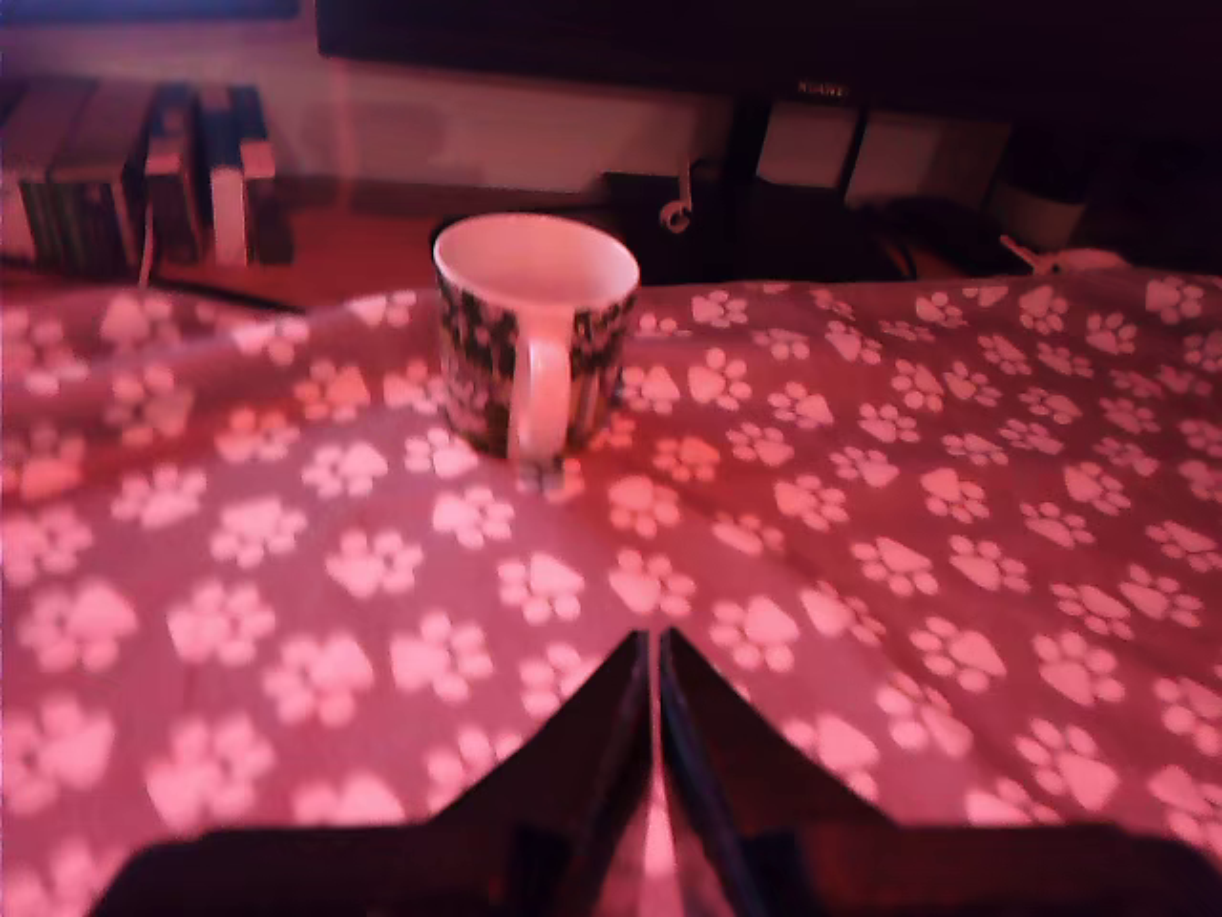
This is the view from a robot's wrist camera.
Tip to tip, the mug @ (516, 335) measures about 107 millimeters.
